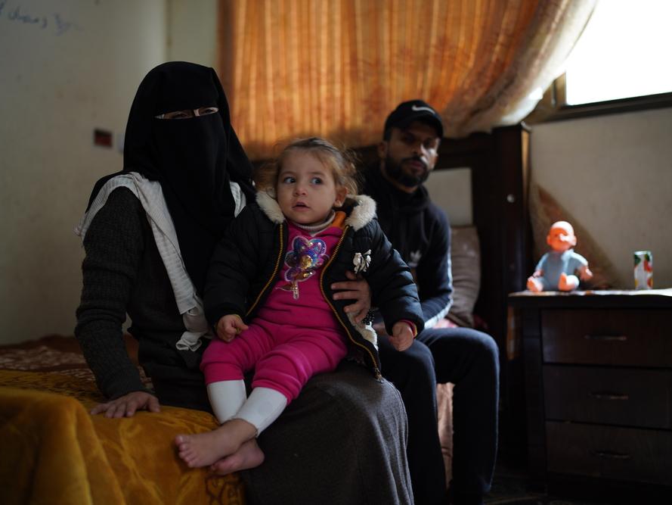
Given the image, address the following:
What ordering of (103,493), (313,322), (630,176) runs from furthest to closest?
(630,176), (313,322), (103,493)

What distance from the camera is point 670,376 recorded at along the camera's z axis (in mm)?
2048

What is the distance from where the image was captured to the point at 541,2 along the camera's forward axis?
2.61 m

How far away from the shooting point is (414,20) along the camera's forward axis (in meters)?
3.04

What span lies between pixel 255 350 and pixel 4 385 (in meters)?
0.52

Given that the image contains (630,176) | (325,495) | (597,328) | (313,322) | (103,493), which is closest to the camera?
(103,493)

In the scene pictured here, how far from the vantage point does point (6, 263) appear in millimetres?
2882

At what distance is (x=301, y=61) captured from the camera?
11.1 ft

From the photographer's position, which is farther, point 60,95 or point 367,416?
point 60,95

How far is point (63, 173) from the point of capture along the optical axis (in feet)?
10.3

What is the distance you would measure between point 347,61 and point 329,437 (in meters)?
2.51

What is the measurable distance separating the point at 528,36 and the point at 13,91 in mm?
2472

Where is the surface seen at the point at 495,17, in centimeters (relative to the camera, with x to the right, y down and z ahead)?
(75, -110, 279)

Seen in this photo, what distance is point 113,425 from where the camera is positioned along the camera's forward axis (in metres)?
1.04

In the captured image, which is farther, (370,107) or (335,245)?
(370,107)

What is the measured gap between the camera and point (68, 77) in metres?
3.17

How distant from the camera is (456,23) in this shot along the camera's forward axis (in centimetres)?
292

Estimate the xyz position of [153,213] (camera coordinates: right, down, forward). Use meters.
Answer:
(-0.43, -0.09, 1.39)

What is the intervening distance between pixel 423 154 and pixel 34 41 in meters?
2.10

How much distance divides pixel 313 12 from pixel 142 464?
2.89 m

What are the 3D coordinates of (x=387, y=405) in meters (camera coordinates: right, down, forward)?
(0.11, 0.34, 1.32)

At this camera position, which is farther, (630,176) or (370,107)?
(370,107)

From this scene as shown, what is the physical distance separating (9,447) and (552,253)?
6.86 ft
